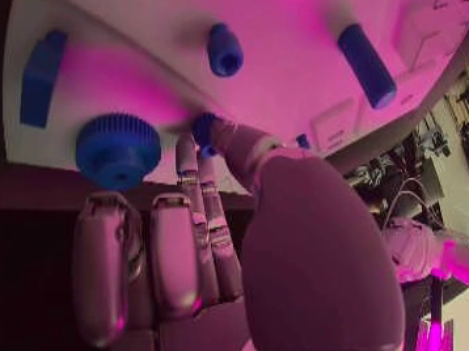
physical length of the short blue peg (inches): 0.8
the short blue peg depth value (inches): 2.1
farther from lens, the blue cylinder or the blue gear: blue gear
